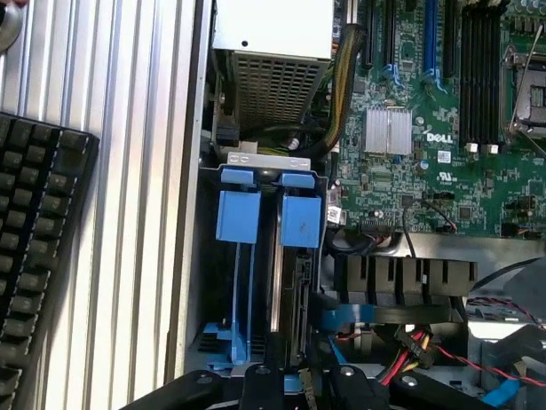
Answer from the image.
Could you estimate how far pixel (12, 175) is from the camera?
Looking through the camera, pixel (12, 175) is about 0.291m away.
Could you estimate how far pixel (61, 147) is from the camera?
Looking through the camera, pixel (61, 147) is about 0.301m away.
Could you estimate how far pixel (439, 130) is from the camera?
Looking through the camera, pixel (439, 130) is about 0.335m away.
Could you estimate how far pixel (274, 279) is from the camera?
Looking through the camera, pixel (274, 279) is about 0.189m away.
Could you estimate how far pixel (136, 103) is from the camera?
Looking through the camera, pixel (136, 103) is about 0.340m away.
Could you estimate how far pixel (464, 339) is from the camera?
Looking through the camera, pixel (464, 339) is about 0.241m away.
